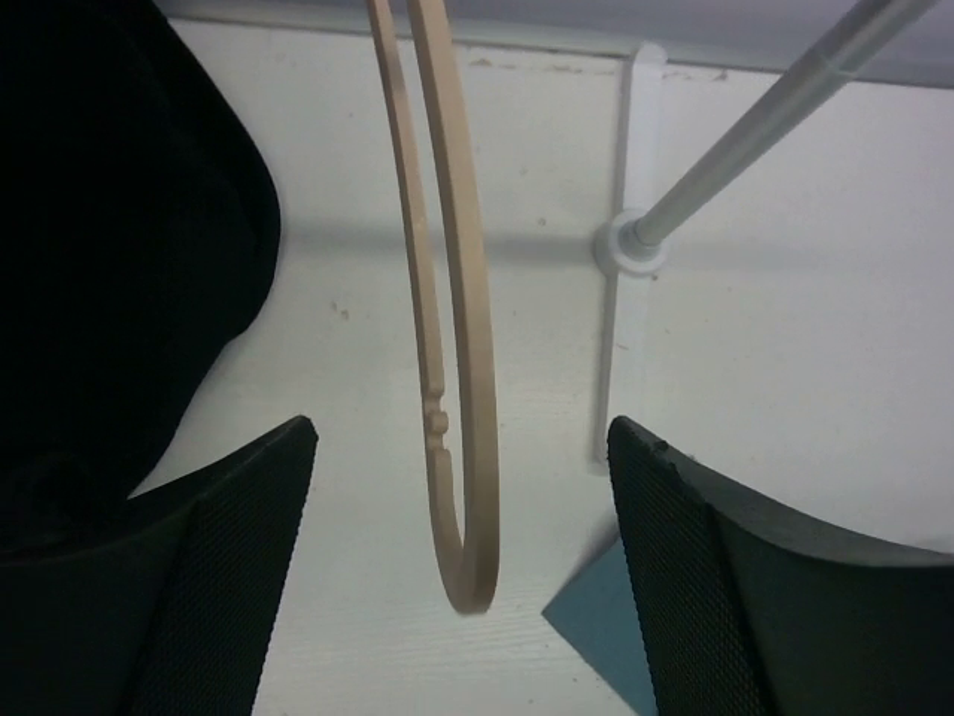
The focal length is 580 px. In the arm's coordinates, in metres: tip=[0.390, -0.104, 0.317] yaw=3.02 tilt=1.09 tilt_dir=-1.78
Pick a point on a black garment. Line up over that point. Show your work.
Black garment: at (140, 224)
Spot straight below the gripper: (400, 489)
Error right in the picture: about -0.165 m
Error up in the picture: about 0.151 m
Picture right, in the arm's axes = (cos(yaw), sin(yaw)) = (cos(3.02), sin(3.02)) = (-0.993, 0.121)
Picture up, in the arm's axes = (-sin(yaw), cos(yaw)) = (-0.121, -0.993)
Move = error right * picture right + error up * picture up = -0.165 * (-0.993, 0.121) + 0.151 * (-0.121, -0.993) = (0.146, -0.170) m
Goal = tip + move = (0.390, -0.104) + (0.146, -0.170) = (0.536, -0.274) m
Distance to move = sqrt(0.146^2 + (-0.170)^2) = 0.224 m
Lined up before the move (within 0.02 m)? 0.224 >= 0.02, so no
